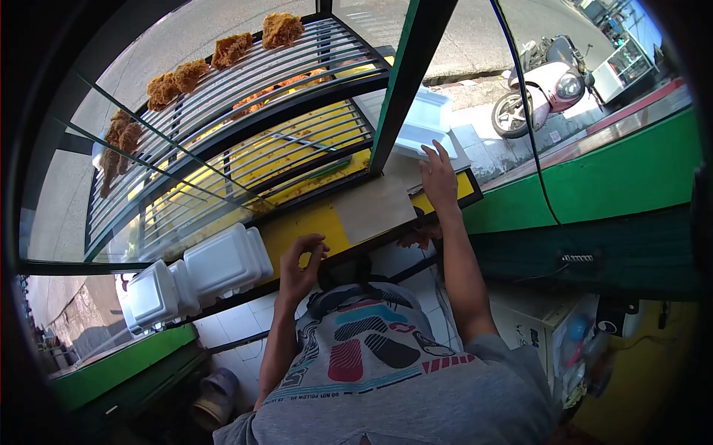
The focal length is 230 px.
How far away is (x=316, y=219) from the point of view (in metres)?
0.56

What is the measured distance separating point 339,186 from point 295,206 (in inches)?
4.64

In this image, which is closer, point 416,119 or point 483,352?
point 483,352

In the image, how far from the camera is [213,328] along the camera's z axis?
46.07 inches

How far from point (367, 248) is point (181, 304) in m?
0.48

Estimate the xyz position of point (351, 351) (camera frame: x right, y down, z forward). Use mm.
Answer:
(-12, 169, 257)

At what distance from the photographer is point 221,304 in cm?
47.4

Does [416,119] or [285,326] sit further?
[416,119]

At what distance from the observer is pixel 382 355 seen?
236mm

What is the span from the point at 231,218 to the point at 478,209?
0.82m

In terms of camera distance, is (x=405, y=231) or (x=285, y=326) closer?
(x=285, y=326)

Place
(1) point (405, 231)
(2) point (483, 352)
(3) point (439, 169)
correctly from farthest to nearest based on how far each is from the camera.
(1) point (405, 231) → (3) point (439, 169) → (2) point (483, 352)

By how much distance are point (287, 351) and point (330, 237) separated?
28.7 centimetres

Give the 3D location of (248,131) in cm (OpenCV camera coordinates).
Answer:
(-13.0, -10.1, 22.6)

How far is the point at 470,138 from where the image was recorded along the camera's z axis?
1.59 meters

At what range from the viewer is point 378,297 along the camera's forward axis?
1.491 feet

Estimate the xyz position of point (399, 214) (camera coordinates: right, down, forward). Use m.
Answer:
(0.094, -0.012, 0.550)

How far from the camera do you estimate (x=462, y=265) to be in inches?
15.01

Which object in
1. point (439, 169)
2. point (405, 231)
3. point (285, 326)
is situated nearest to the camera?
point (285, 326)

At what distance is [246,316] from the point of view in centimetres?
121.1

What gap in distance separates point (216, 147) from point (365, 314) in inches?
12.83

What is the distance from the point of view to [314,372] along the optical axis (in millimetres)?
218

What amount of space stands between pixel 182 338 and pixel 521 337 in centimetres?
179.9
